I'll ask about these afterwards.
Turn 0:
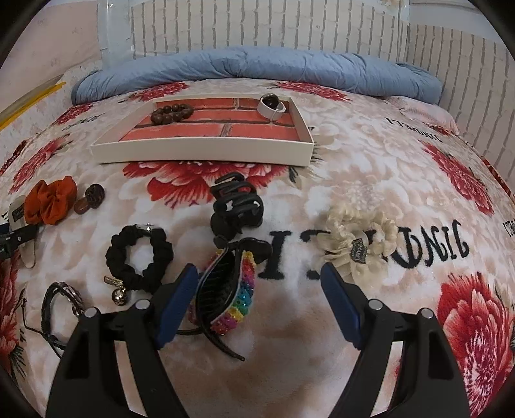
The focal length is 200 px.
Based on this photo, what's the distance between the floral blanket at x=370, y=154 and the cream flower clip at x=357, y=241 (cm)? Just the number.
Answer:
20.1
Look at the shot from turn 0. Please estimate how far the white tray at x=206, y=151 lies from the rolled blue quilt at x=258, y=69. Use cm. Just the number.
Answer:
65.7
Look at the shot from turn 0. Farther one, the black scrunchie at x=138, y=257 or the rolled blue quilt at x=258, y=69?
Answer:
rolled blue quilt
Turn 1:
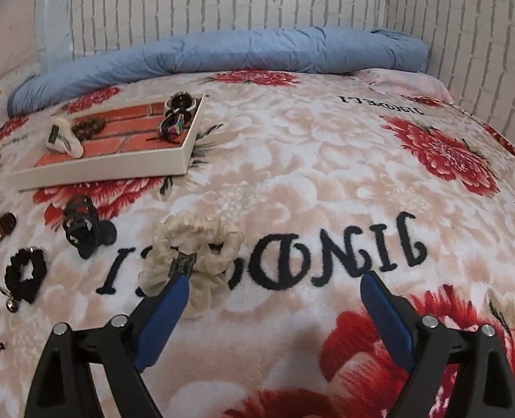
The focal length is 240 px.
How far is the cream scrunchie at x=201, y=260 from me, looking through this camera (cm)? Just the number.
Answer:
15.2
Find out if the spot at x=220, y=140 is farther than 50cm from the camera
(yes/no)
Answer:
No.
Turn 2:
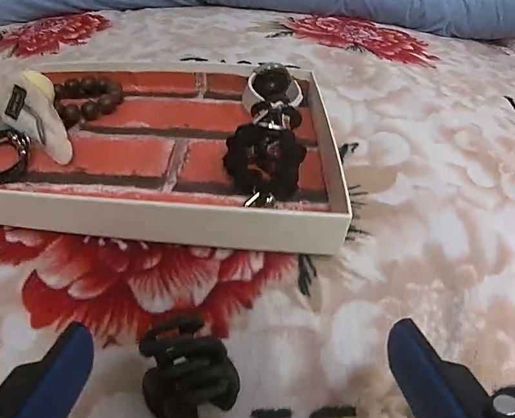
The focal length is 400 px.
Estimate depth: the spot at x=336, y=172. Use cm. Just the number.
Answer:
27.9
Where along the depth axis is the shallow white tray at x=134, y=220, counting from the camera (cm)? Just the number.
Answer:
23.4
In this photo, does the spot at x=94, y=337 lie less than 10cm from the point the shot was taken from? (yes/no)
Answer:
No.
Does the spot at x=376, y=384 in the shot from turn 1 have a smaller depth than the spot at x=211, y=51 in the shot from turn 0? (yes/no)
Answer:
Yes.
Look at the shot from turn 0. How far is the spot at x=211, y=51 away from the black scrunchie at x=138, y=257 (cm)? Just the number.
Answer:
89.7
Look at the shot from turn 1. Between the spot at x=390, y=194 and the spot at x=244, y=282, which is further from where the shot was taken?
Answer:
spot at x=390, y=194
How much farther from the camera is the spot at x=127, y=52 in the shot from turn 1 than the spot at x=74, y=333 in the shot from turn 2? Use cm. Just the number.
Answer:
56.3
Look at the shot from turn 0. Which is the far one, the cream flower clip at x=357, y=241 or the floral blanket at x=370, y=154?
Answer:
floral blanket
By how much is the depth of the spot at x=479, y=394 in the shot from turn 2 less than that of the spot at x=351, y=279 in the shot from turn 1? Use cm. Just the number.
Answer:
8.3
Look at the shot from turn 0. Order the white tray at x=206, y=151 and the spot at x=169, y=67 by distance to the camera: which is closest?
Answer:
white tray at x=206, y=151
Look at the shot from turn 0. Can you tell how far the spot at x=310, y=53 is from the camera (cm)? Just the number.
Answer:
67.0
